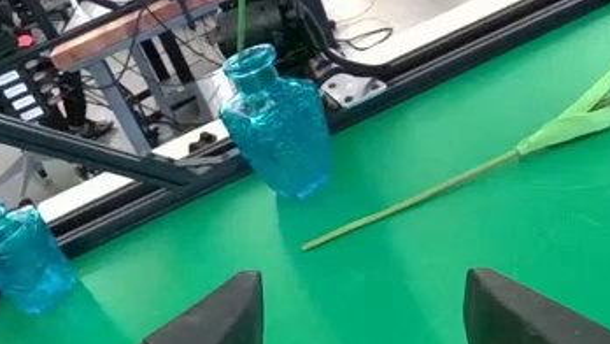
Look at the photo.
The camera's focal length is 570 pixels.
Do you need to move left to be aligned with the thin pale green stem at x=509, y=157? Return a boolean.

false

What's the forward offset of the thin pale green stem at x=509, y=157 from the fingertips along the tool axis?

32.5 centimetres

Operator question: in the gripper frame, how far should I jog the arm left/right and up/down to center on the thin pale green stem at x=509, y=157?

14.4 centimetres to the right, 6.8 centimetres down

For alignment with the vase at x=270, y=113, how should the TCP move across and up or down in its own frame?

4.0 centimetres to the left, 4.1 centimetres down

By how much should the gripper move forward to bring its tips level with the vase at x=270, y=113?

35.8 centimetres

